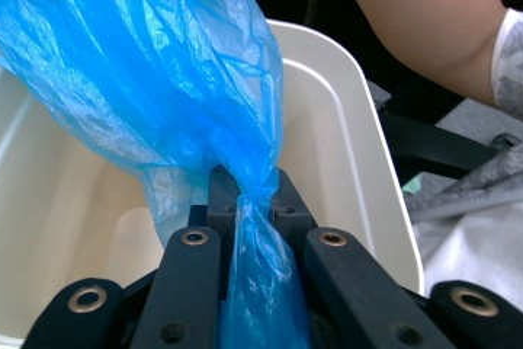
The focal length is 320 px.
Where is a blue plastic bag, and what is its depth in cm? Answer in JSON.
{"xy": [151, 74], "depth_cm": 10.1}
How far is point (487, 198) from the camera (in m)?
0.357
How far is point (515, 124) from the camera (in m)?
1.368
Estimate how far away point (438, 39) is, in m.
0.338
